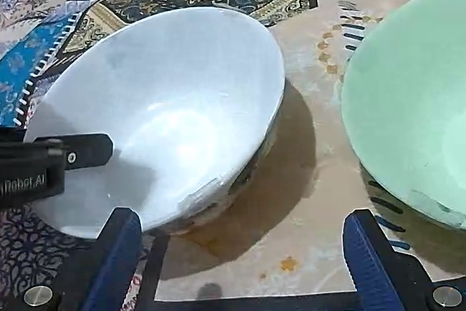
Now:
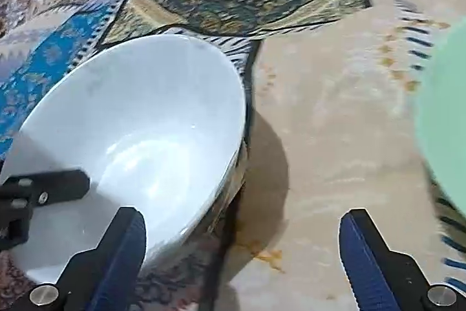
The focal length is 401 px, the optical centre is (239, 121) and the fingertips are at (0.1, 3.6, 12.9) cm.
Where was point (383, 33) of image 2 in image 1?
[323, 31]
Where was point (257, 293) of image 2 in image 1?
[196, 276]
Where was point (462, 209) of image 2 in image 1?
[394, 190]
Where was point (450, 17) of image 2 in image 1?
[387, 11]
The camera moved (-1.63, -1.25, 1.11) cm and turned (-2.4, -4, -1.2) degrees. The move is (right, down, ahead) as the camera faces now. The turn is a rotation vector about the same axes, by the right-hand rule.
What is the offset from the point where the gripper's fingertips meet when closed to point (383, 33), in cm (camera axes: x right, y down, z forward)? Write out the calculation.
In image 1: (323, 31)
Lens distortion: too large to triangulate
Depth by eye ~ 22.3 cm
Right of the camera ~ 8.6 cm
Down from the camera ~ -5.2 cm
Offset = (right, down, depth) - fingertips = (8.6, -5.2, 22.3) - (0.1, 3.6, 12.9) = (8.5, -8.8, 9.4) cm
Between the fingers? no
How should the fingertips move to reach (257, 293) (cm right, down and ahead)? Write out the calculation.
In image 1: (196, 276)
Lens distortion: too large to triangulate
Depth by eye ~ 15.5 cm
Right of the camera ~ 0.8 cm
Down from the camera ~ 7.1 cm
Offset = (right, down, depth) - fingertips = (0.8, 7.1, 15.5) - (0.1, 3.6, 12.9) = (0.7, 3.5, 2.6) cm
Between the fingers? no
